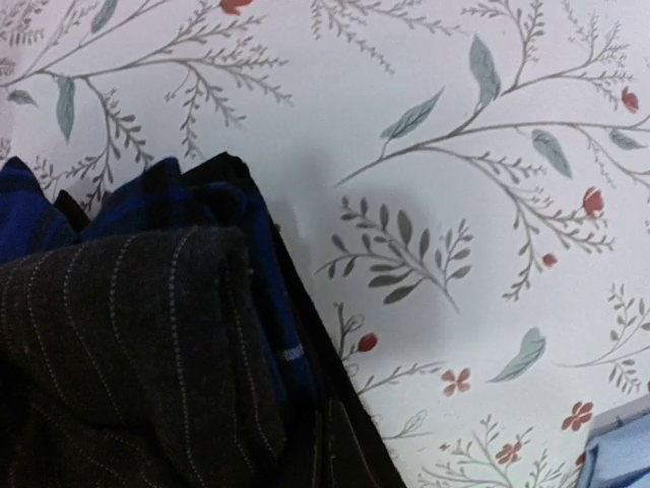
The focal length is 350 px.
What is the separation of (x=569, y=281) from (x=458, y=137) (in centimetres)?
7.0

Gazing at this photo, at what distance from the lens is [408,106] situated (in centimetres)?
11.3

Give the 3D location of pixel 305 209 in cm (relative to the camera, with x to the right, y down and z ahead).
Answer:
(-0.6, -1.0, 12.0)

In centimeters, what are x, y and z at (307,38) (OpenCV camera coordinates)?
(-0.6, -7.6, 11.6)

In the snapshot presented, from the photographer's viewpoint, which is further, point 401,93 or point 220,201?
point 401,93

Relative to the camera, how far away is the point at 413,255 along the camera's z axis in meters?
0.116

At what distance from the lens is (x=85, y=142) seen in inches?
5.14

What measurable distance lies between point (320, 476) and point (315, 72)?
0.123 meters

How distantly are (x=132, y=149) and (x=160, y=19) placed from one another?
6.1cm

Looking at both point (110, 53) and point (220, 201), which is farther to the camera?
point (110, 53)

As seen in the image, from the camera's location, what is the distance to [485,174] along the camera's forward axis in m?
0.111

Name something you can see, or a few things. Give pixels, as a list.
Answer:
- pinstripe cloth [121,336]

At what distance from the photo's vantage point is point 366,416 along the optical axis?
121 millimetres

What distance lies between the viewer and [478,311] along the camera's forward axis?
11.5cm

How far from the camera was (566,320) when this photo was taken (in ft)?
0.361

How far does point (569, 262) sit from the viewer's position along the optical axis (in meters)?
0.109

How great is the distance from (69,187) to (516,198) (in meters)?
0.191

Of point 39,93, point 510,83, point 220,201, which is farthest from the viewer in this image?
point 39,93
